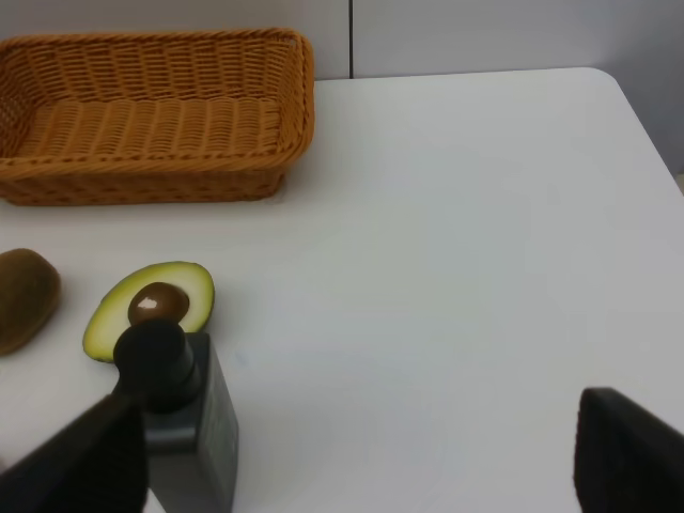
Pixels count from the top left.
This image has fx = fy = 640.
How far away is the green bottle from the hand's fingertips? Give it in cm. Round it. Just the number.
20

Would you say the kiwi is left or right of the gripper?
left

